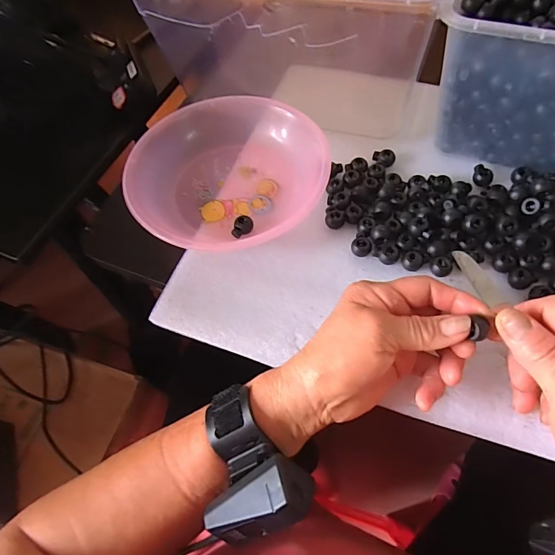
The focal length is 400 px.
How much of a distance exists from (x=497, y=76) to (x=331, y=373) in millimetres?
273

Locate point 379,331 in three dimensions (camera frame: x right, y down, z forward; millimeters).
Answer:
(64, 33, 250)

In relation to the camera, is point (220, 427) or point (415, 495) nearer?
point (220, 427)

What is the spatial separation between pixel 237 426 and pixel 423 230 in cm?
22.1

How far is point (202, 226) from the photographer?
388 mm

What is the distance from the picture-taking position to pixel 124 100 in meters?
0.461

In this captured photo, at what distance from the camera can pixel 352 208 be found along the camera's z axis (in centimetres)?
37.7

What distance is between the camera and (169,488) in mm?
266

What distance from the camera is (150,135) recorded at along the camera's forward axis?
0.399m

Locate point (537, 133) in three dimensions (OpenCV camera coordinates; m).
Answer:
(0.228, -0.126, 0.352)

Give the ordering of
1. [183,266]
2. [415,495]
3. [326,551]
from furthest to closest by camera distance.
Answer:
[415,495]
[183,266]
[326,551]

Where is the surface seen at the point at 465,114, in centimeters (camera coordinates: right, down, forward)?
(17.1, -14.8, 36.7)

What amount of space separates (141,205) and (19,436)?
1.391 ft

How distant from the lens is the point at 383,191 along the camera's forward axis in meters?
0.378

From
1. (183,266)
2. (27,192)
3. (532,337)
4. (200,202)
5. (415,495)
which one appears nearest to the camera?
(532,337)

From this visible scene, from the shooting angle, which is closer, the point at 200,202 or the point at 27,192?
the point at 200,202

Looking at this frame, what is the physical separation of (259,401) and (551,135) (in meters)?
0.334

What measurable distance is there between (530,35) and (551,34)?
0.040 feet

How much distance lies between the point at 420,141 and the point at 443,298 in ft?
0.731

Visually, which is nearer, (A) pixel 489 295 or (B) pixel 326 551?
(A) pixel 489 295

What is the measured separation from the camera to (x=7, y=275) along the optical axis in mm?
1222

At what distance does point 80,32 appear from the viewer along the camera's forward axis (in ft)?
2.125

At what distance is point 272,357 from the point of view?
0.328 meters
